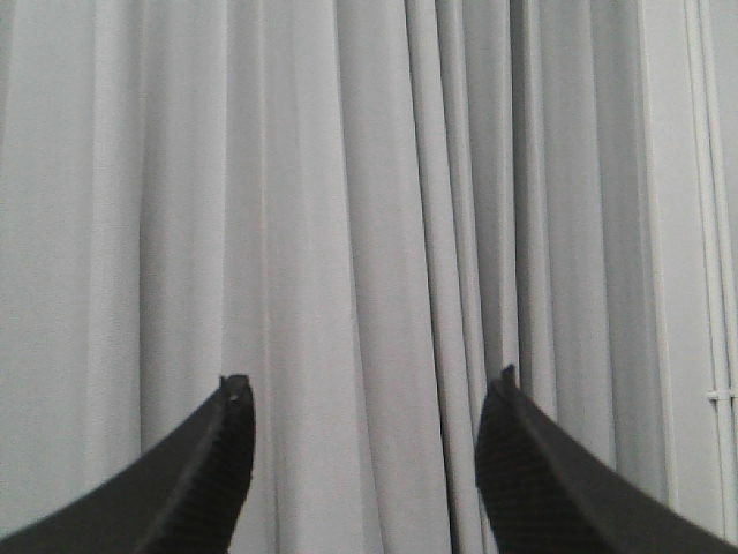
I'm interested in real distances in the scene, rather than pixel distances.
> how far pixel (223, 316) from pixel (560, 418)
25.7 inches.
> Report the depth value at pixel (480, 181).
36.8 inches.
> Compute the depth of pixel (360, 439) in camera coordinates.
29.1 inches.
> Depth of pixel (286, 384) from the viewer?
29.0 inches.
> Am I right that pixel (560, 418) is closer to the camera than pixel (223, 316), or not? (yes/no)
No.
> please estimate depth for pixel (473, 298)
35.0 inches.
